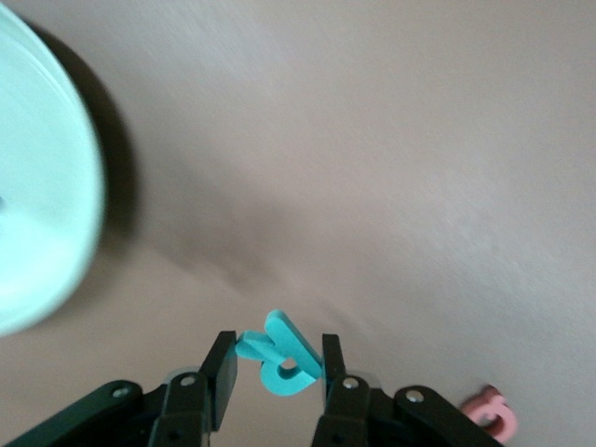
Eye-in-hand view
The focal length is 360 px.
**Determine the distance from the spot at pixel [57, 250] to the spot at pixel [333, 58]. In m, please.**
Looks like 0.198m.

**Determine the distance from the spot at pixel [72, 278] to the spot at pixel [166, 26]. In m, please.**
Looks like 0.151m.

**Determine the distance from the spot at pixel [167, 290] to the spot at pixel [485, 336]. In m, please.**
Looks like 0.206m.

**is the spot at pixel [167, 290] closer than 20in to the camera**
Yes

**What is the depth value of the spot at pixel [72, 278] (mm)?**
Looks like 204mm.

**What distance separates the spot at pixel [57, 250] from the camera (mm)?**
The spot at pixel [57, 250] sits about 217mm away.

